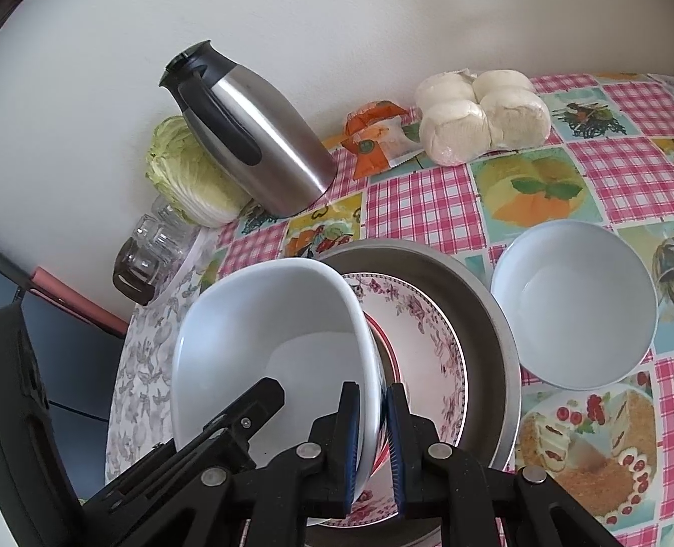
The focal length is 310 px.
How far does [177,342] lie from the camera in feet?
0.47

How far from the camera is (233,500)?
0.191 ft

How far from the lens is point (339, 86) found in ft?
1.49

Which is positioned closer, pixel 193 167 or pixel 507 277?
pixel 507 277

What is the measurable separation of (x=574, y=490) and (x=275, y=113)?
0.47 meters

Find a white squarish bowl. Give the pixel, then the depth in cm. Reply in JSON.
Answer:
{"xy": [271, 343], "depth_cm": 17.4}

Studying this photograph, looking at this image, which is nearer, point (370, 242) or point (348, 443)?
point (348, 443)

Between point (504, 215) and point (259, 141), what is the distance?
11.15 inches

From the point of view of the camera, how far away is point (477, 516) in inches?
1.72

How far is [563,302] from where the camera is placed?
0.17 metres

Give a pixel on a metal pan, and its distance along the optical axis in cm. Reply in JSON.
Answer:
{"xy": [482, 318], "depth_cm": 16.5}

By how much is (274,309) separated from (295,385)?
0.146 ft

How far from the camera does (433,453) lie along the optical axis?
0.220 feet

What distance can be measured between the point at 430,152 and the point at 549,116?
5.52 inches

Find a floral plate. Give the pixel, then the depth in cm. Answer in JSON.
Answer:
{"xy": [426, 353], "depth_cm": 19.7}

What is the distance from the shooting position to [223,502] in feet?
0.17

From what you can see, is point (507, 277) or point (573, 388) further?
point (507, 277)

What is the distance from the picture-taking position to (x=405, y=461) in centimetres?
6.8

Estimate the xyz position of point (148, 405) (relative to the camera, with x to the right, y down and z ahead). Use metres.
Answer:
(-0.332, 0.213, 0.423)

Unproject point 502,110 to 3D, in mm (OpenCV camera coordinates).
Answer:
(158, -170, 244)
